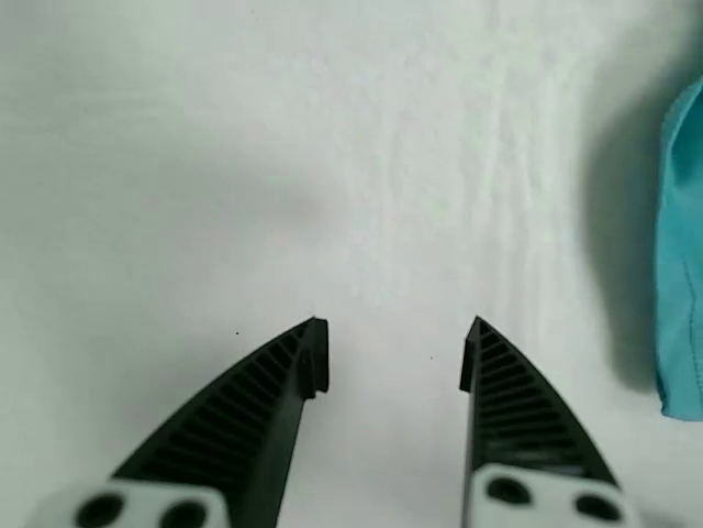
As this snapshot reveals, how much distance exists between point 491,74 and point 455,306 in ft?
0.271

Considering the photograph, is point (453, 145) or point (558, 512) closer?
point (558, 512)

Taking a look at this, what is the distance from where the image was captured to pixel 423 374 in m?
0.199

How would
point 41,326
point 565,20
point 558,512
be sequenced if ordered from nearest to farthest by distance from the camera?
point 558,512, point 565,20, point 41,326

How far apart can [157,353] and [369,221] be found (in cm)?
11.2

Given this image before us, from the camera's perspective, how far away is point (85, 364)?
0.227 m

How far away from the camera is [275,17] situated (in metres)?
0.170

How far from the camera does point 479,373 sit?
10.7 centimetres

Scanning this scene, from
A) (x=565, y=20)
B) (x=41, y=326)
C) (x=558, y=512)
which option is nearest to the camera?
(x=558, y=512)

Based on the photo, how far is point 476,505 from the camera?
7.2 cm

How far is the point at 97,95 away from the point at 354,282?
4.75 inches

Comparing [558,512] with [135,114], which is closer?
[558,512]

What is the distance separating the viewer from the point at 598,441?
0.194 m

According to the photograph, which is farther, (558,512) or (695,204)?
(695,204)

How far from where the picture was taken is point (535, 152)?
16.9 centimetres

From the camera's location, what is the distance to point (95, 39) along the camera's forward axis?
7.20 inches

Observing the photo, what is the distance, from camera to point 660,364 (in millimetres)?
177

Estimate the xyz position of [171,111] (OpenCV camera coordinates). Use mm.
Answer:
(-67, -57, 186)

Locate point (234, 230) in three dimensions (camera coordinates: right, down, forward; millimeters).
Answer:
(-46, -13, 196)

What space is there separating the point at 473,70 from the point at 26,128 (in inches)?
6.82

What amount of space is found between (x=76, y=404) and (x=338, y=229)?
0.505 feet

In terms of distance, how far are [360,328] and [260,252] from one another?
50 mm

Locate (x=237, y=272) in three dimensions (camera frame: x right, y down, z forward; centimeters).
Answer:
(-4.6, 0.3, 20.1)
